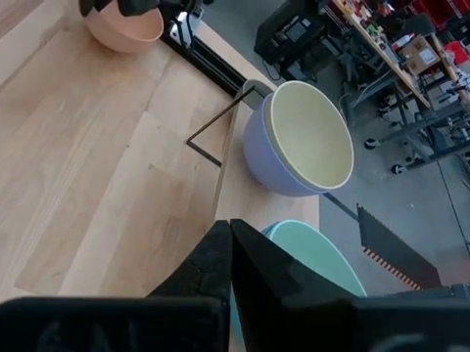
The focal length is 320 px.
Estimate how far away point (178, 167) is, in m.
0.575
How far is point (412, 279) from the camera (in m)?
2.888
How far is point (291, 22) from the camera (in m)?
2.702
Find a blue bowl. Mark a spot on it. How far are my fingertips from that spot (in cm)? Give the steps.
Where the fingertips would meet: at (226, 233), depth ≈ 10.9 cm
Blue bowl: at (267, 167), depth ≈ 39.1 cm
Ahead = object depth − fingertip depth = 39.1 − 10.9 = 28.2 cm
Right of the fingertips ≈ 7.8 cm
Down from the fingertips ≈ -3.3 cm
Total distance = √(ahead² + right² + down²) = √(28.2² + 7.8² + (-3.3)²) = 29.4 cm
